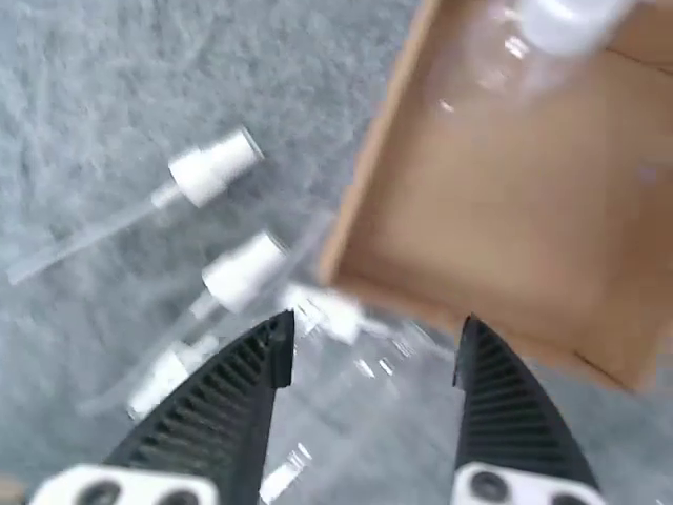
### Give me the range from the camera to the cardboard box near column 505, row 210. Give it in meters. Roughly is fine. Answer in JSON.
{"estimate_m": 0.29}

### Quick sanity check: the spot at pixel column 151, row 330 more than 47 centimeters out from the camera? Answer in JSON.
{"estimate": false}

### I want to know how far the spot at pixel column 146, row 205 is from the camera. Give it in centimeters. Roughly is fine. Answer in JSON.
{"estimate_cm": 28}

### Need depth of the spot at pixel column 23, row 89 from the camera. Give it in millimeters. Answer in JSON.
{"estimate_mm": 275}

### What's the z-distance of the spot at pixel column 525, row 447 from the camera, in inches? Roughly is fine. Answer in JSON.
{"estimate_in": 3}

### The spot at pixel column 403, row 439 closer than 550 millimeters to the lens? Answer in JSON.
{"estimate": true}

